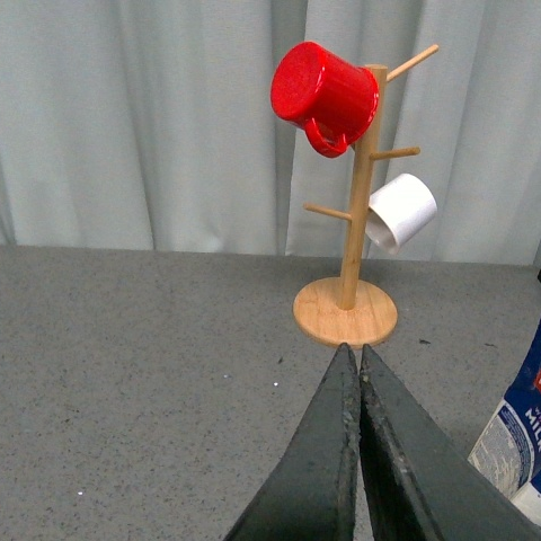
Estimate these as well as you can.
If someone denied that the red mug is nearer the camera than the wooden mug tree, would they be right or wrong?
wrong
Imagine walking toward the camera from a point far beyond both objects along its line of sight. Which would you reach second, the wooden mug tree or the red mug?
the red mug
